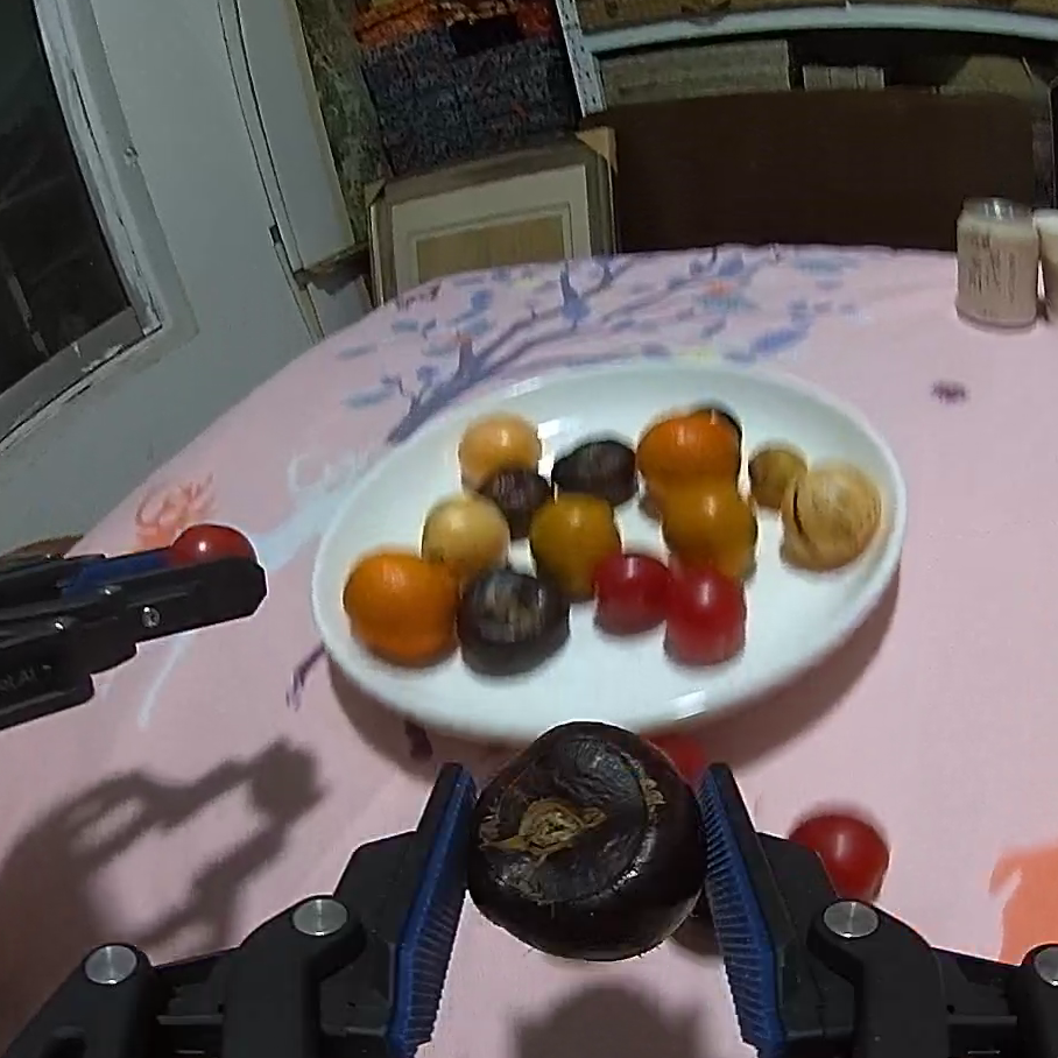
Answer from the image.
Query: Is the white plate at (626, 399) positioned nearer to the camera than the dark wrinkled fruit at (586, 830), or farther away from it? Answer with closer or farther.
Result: Farther.
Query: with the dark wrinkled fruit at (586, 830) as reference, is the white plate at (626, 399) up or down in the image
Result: Up.
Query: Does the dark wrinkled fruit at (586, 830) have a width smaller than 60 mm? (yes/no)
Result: Yes.
